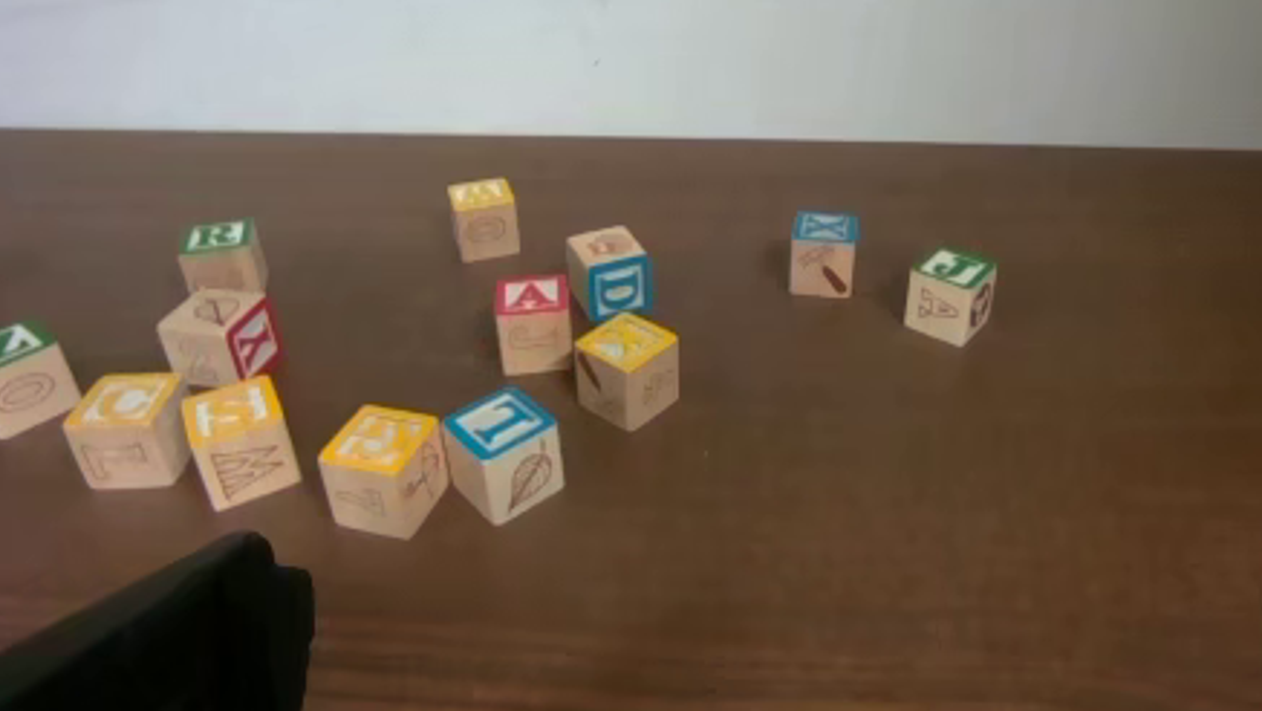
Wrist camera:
**Determine whether the block located at (382, 458) is narrower than 10 cm. True or false?**
True.

